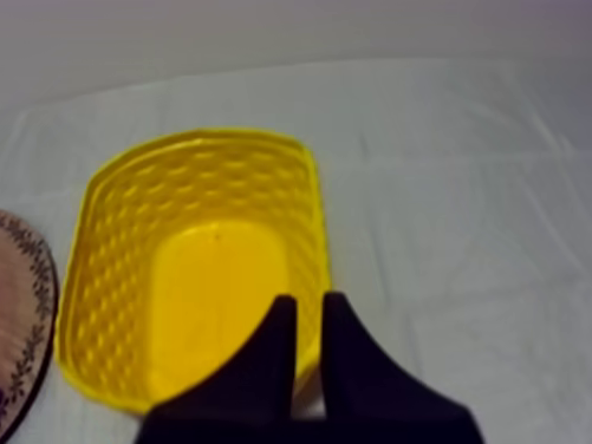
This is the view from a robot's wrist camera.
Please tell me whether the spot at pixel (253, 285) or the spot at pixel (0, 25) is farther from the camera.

The spot at pixel (0, 25)

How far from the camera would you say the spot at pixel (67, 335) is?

26.9 centimeters

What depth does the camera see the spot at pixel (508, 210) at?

43.4 centimeters

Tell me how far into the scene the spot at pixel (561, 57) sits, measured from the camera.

60.6 centimeters

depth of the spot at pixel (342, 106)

54.1 centimeters

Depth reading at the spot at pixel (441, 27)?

57.3 centimeters

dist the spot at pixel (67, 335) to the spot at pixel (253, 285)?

17.2 centimeters

